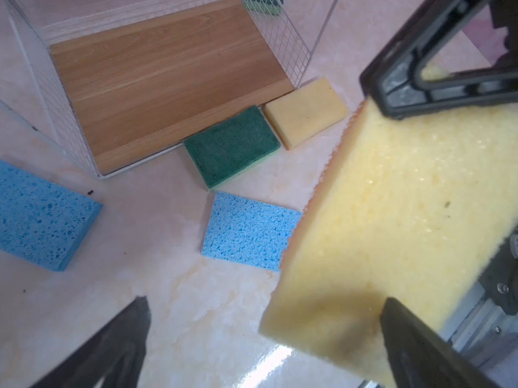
Looking at the green sponge at <228, 147>, how wide is it?
A) 2.9 centimeters
B) 7.0 centimeters
C) 4.5 centimeters
Answer: B
If I'm looking through this camera, how far away is the green sponge at <228, 147>?
A) 145.6 centimeters
B) 31.4 centimeters
C) 67.6 centimeters
Answer: B
Which of the blue sponge at <16, 212> or the pale yellow sponge at <431, 183> is the shorter distance from the camera?
A) the pale yellow sponge
B) the blue sponge
Answer: A
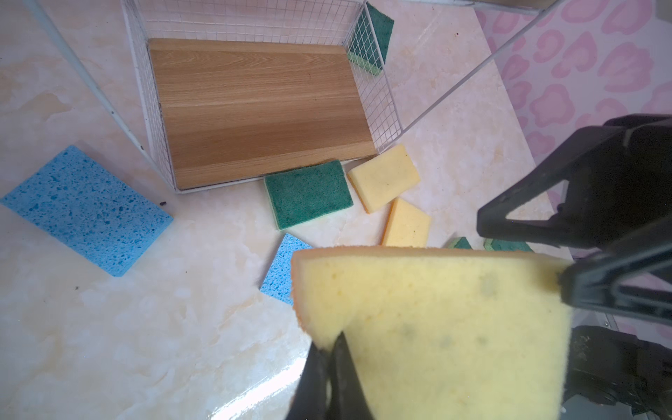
If I'm looking through this camera, how far away is the pale yellow sponge at <453, 321>?
A) 19.6 centimeters
B) 42.8 centimeters
C) 9.0 centimeters
D) 4.1 centimeters
Answer: C
